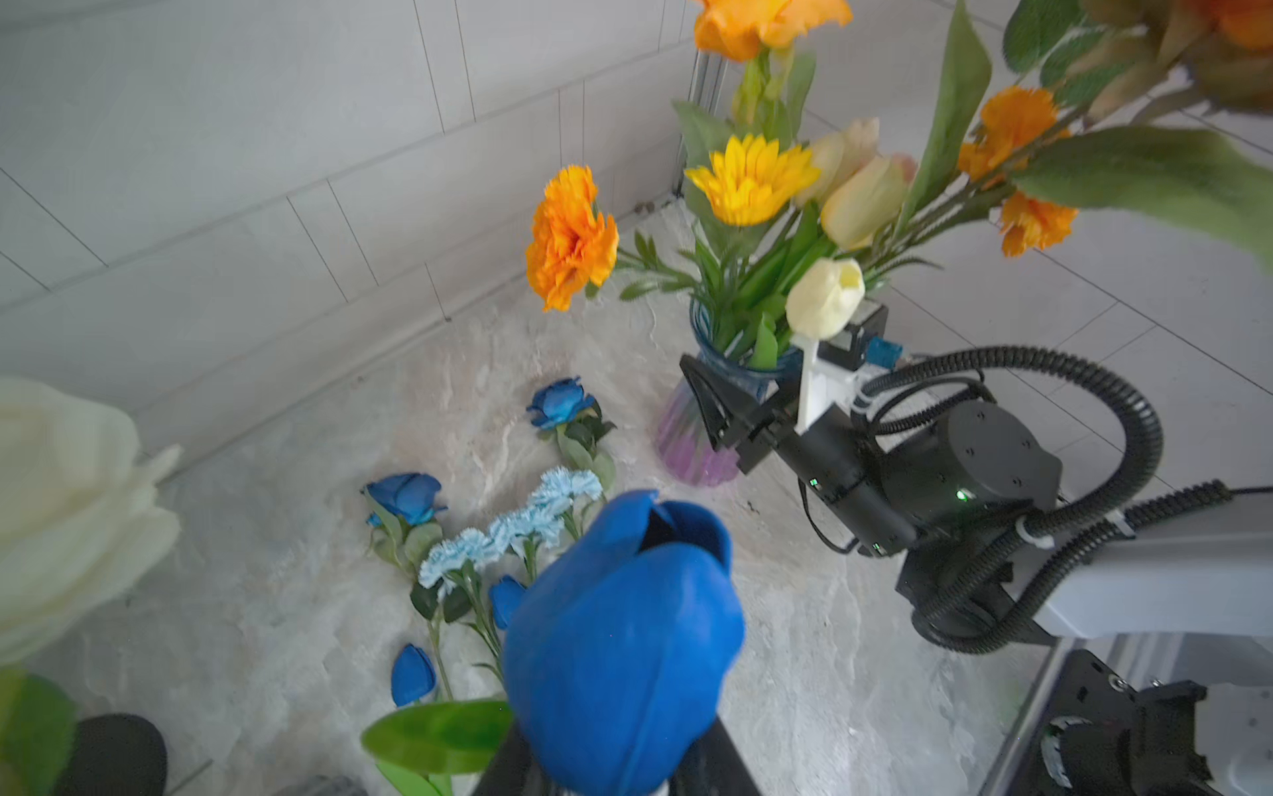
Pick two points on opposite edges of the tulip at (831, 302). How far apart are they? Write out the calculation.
Physical size ≈ 3.1 cm
Edge pixels: (802, 277), (849, 318)
Size in the image = √((849 - 802)² + (318 - 277)²) = 62 px
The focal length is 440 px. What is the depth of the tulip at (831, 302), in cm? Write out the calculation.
Depth = focal length · physical size / size in the image = 440 · 3.1 / 62 = 22.0 cm
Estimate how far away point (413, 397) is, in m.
0.517
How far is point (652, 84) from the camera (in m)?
0.566
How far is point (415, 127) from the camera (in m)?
0.427
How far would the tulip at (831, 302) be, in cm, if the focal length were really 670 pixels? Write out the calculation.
Depth = focal length · physical size / size in the image = 670 · 3.1 / 62 = 33.5 cm
